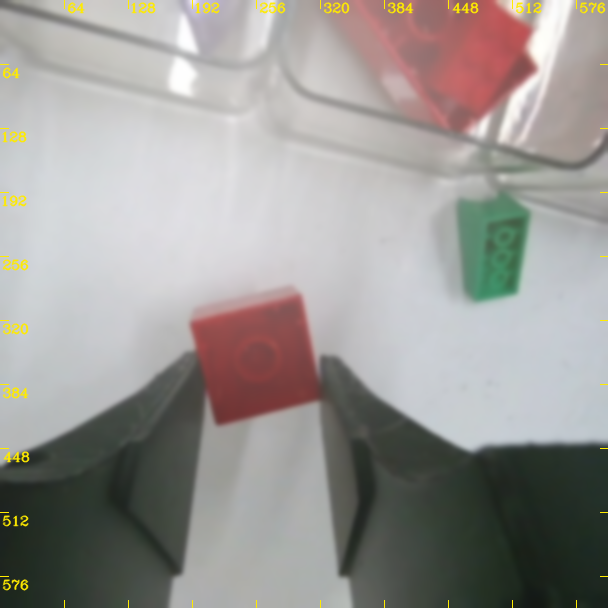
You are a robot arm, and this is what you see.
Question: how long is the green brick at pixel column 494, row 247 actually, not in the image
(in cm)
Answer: 3.4 cm.

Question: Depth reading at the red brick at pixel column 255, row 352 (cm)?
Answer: 13.7 cm.

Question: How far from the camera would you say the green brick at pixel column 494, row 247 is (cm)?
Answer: 16.4 cm.

